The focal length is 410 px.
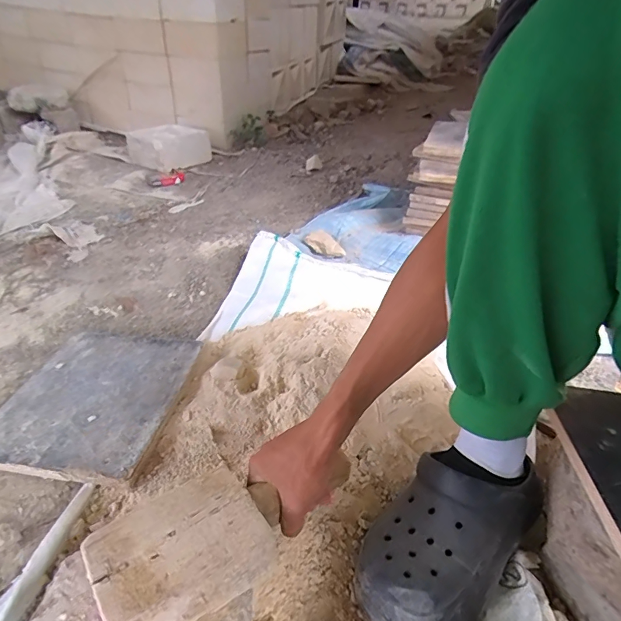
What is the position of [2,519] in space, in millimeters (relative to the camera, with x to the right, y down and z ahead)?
(-357, 242, 455)

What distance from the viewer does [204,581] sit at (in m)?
0.316

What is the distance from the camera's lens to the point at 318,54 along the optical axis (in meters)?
2.211

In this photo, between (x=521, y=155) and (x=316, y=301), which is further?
(x=316, y=301)

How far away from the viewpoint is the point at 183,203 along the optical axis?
1.129 meters

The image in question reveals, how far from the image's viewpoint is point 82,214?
0.999m

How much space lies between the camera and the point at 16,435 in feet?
1.675

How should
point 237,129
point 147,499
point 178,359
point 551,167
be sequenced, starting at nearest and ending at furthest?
point 551,167
point 147,499
point 178,359
point 237,129

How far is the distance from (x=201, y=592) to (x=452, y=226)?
34.0cm

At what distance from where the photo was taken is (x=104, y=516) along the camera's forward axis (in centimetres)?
44.6

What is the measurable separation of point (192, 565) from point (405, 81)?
273.7cm

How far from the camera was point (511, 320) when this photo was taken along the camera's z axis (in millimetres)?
292

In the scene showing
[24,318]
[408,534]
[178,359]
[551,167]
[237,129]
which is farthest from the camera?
[237,129]

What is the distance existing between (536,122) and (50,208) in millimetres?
1084

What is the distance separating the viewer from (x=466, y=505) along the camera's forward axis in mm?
402

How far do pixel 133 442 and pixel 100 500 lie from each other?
0.232ft

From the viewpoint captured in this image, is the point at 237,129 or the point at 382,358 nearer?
the point at 382,358

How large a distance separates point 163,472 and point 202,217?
73.1cm

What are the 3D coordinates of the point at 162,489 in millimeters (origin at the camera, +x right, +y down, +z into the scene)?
(-169, 204, 455)

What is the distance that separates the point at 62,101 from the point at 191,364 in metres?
1.424

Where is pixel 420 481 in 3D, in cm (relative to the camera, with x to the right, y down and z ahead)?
(12.0, 18.8, 44.9)

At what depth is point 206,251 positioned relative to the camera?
0.924m

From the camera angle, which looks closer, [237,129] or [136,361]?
[136,361]
